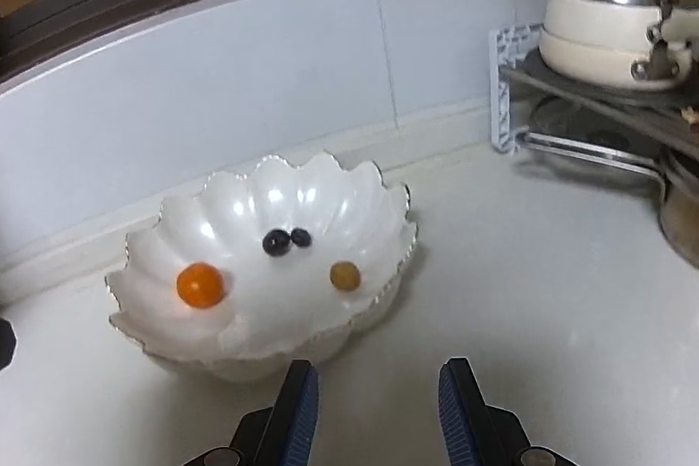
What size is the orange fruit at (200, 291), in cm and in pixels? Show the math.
Physical size ≈ 4.1 cm
Endpoints: (196, 263), (203, 308)
Size in pixels = √((203 − 196)² + (308 − 263)²) = 46 px
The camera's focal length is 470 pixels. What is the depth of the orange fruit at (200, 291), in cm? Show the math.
Distance = focal length × physical size / size in pixels = 470 × 4.1 / 46 = 41.9 cm
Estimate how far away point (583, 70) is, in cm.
39.1
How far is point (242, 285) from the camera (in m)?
0.428
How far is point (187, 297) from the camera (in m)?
0.395
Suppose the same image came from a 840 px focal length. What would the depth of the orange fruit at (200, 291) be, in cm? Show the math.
Distance = focal length × physical size / size in pixels = 840 × 4.1 / 46 = 74.9 cm
